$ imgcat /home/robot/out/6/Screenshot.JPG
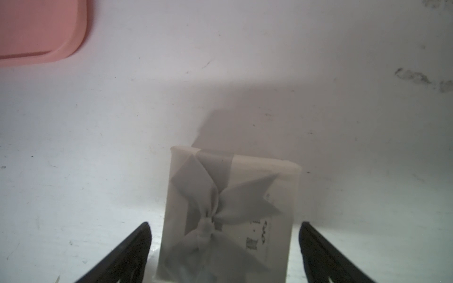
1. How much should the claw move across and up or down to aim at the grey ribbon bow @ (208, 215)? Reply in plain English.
0.9 cm to the left and 1.8 cm up to line up with the grey ribbon bow @ (208, 215).
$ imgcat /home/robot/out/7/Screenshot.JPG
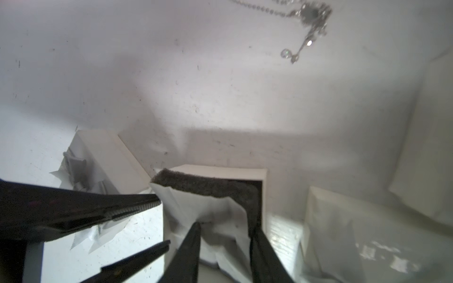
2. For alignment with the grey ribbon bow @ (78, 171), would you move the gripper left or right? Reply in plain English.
Hmm, left.
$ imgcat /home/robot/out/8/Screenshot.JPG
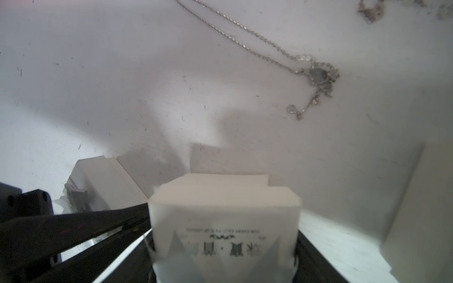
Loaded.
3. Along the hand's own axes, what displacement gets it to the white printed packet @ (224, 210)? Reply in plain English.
It's 0.1 cm to the left, 2.9 cm up and 1.2 cm back.
